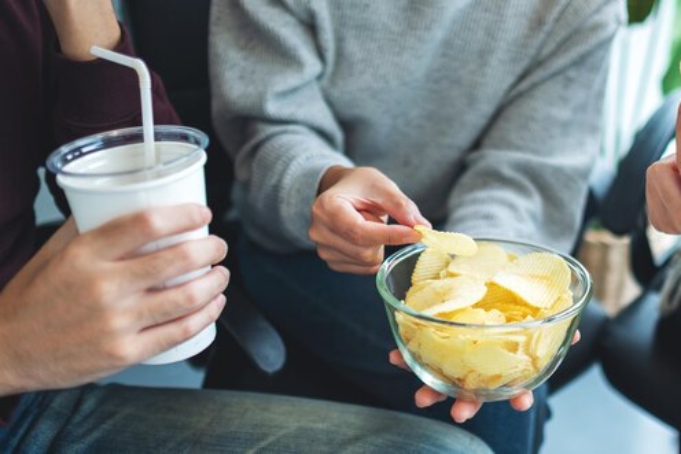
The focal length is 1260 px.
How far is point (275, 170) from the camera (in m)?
1.05
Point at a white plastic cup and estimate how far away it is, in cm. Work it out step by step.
Location: (135, 189)
Endpoints: (107, 132), (209, 343)
Apparent size = sqrt((209 - 107)^2 + (343 - 132)^2) = 234 px
Physical size ≈ 13.5 cm
Depth = focal length * physical size / apparent size = 1260 * 13.5 / 234 = 72.7 cm
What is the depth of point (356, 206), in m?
0.90
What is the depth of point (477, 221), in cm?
104.8
